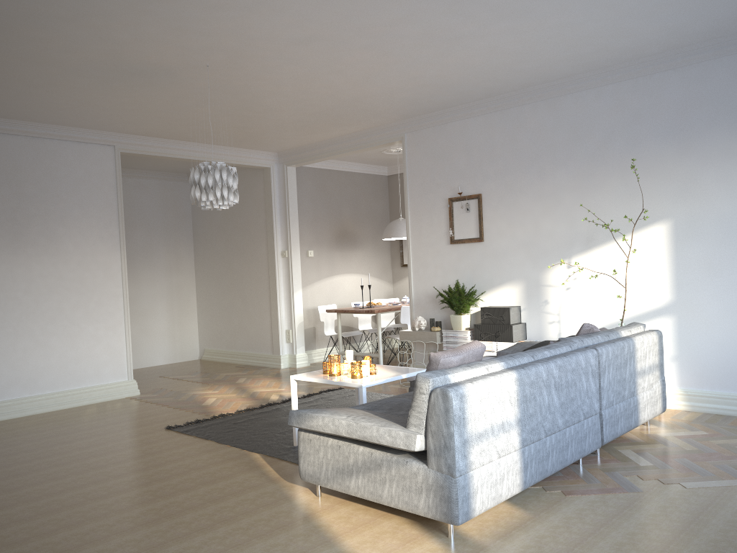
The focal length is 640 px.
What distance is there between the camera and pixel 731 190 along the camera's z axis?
4733mm

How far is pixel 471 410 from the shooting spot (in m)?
2.85

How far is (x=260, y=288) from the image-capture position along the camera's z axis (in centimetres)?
854

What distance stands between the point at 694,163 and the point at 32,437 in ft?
18.6

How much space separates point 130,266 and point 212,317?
4.42 ft

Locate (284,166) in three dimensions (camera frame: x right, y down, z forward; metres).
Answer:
(-1.09, -1.55, 8.26)

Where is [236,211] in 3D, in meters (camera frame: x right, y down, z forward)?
(-1.83, -1.04, 8.84)

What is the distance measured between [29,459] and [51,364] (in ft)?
6.38

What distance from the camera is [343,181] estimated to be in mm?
9204

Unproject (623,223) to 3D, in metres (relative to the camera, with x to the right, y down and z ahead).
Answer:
(2.12, -0.52, 5.30)

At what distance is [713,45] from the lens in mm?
4711

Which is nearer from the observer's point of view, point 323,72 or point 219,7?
point 219,7

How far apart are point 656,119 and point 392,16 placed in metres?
2.44

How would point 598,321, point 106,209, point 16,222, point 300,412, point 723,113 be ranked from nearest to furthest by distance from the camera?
point 300,412, point 723,113, point 598,321, point 16,222, point 106,209

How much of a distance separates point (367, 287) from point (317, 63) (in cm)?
504

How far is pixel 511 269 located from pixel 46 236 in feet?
14.9

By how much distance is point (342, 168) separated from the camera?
9141 mm

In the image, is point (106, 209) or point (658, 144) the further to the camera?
point (106, 209)

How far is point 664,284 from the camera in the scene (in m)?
5.10

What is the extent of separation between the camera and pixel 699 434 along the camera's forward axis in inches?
170

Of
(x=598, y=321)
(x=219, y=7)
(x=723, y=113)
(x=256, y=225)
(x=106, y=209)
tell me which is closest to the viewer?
(x=219, y=7)

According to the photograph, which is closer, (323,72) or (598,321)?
(323,72)

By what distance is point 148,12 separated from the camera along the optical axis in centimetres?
373
